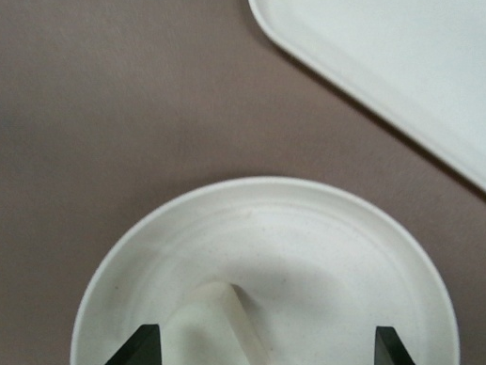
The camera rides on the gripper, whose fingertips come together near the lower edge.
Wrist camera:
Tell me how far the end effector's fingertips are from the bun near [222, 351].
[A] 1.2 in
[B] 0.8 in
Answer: [B] 0.8 in
